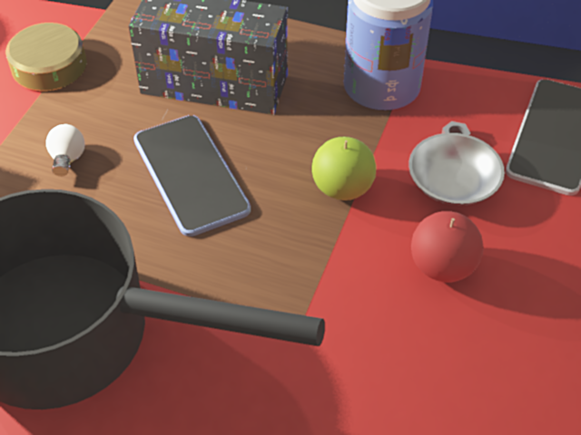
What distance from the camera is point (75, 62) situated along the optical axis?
1014 millimetres

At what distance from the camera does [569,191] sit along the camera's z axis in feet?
3.02

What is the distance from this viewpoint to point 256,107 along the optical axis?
99.4cm

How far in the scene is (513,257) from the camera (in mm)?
876

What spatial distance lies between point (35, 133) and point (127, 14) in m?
0.22

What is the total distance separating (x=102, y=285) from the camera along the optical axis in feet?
2.79

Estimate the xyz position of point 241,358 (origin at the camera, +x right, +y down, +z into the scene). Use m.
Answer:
(-0.044, 0.125, 0.806)

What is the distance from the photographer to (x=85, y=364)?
74.2 cm

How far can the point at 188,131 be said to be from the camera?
38.21 inches

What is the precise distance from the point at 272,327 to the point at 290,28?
507mm

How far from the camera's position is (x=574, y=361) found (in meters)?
0.81

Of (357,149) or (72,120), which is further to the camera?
(72,120)

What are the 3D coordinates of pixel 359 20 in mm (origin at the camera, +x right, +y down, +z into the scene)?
(70, -200, 918)

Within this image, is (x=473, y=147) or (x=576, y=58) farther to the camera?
(x=576, y=58)

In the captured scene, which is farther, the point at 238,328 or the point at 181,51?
the point at 181,51

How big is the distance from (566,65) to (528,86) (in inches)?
47.69

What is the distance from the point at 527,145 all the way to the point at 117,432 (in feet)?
1.68

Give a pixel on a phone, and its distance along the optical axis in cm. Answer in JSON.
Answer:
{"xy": [550, 140], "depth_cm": 96.4}
